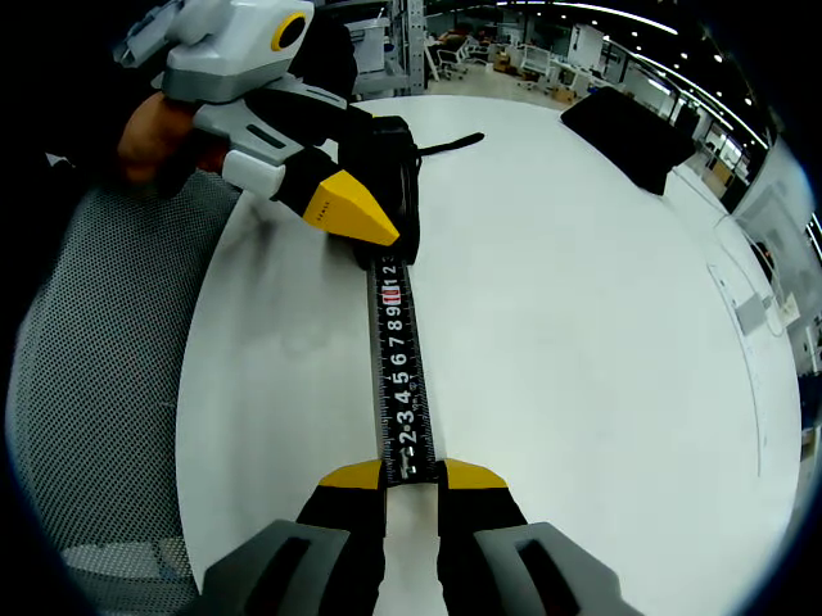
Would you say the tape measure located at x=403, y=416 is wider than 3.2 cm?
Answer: no
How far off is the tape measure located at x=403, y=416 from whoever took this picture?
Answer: 4.5 in
